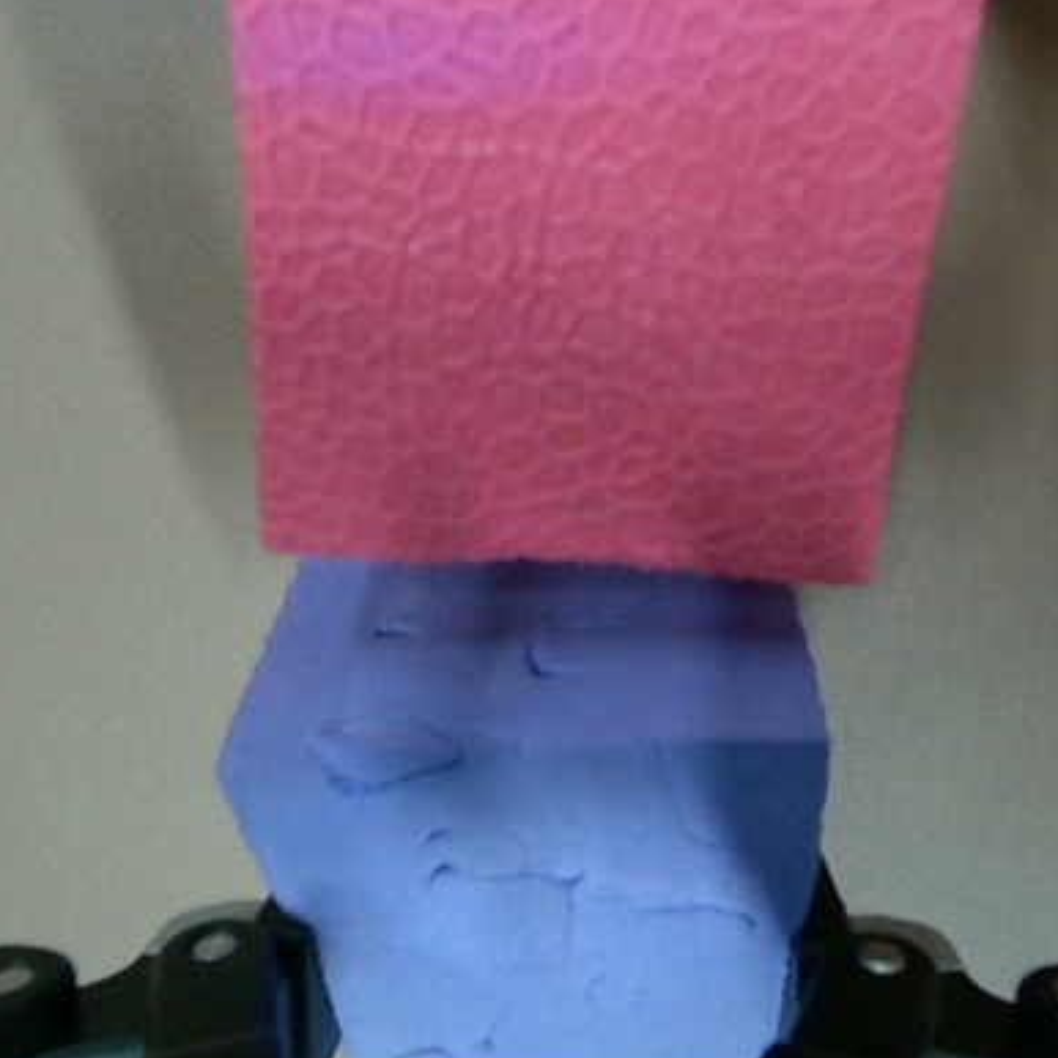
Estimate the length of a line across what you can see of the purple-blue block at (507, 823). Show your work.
Real size ≈ 6.1 cm
Edges: (238, 820), (817, 828)
Size in pixels = √((817 − 238)² + (828 − 820)²) = 579 px
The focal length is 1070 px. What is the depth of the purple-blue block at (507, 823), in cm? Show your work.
Depth = focal length × real size ÷ size in pixels = 1070 × 6.1 ÷ 579 = 11.3 cm
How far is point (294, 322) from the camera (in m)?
0.091
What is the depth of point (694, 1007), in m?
0.126
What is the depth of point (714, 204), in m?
0.088
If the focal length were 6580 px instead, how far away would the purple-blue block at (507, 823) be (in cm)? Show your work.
Depth = focal length × real size ÷ size in pixels = 6580 × 6.1 ÷ 579 = 69.3 cm
